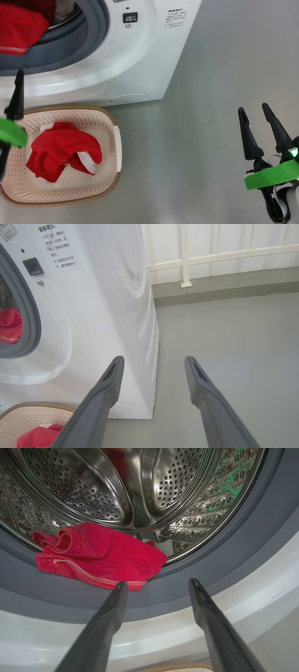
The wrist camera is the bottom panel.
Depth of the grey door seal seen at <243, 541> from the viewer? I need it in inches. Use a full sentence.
Judging by eye, the grey door seal seen at <243, 541> is 6.5 inches from the camera.
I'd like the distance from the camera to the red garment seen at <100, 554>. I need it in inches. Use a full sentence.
Judging by eye, the red garment seen at <100, 554> is 7.9 inches from the camera.
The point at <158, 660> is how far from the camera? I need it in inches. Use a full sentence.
Relative to the camera, the point at <158, 660> sits at a depth of 10.7 inches.
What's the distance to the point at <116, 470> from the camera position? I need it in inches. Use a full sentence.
From where the picture was taken, the point at <116, 470> is about 14.6 inches away.
